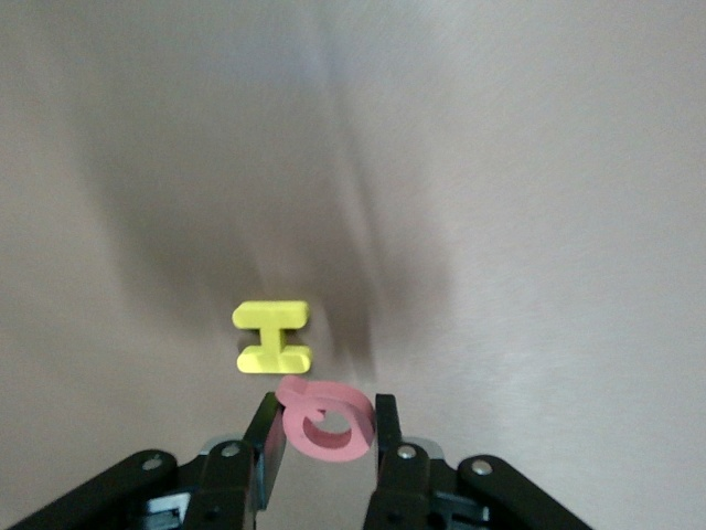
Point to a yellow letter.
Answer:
(271,336)

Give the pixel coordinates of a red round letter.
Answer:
(327,420)

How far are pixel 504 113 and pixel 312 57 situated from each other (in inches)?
2.93

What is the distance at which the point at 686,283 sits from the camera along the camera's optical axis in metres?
0.164

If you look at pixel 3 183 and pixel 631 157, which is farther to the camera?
pixel 3 183

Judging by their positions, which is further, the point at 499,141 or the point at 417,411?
the point at 417,411

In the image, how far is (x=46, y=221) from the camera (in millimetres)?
183

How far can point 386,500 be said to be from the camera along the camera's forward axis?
0.296 ft

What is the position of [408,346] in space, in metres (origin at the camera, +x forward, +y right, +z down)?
(0.180, 0.022, 0.032)

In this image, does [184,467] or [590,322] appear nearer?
[184,467]

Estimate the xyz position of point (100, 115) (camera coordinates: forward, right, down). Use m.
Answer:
(0.172, -0.103, -0.062)

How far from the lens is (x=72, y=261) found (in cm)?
18.6

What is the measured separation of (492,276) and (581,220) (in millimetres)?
39

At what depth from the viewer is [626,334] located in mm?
170

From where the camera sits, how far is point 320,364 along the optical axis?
0.608ft

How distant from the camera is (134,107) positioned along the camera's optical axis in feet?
0.556

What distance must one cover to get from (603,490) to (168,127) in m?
0.240

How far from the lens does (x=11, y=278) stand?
0.190 meters

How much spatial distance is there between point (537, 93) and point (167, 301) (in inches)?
6.73
